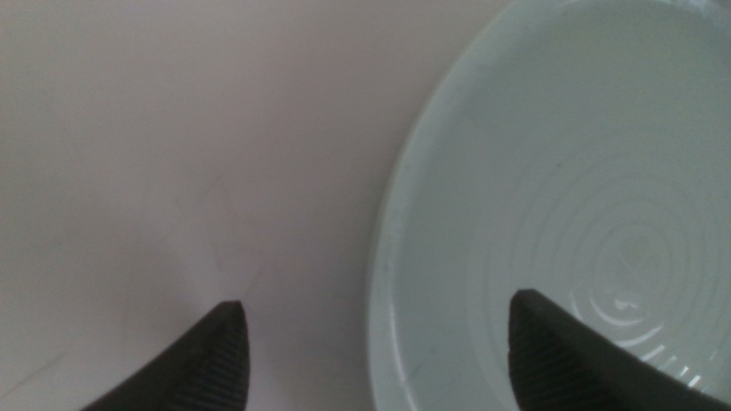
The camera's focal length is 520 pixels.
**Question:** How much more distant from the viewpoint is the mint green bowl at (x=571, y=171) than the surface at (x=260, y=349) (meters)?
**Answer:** 0.031

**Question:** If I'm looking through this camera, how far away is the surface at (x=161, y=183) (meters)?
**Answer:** 0.119

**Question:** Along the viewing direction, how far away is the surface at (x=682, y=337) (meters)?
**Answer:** 0.179

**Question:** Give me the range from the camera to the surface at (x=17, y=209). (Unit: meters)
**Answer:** 0.110

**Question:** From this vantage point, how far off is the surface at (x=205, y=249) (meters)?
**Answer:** 0.123

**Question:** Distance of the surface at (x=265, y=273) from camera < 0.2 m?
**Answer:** Yep.

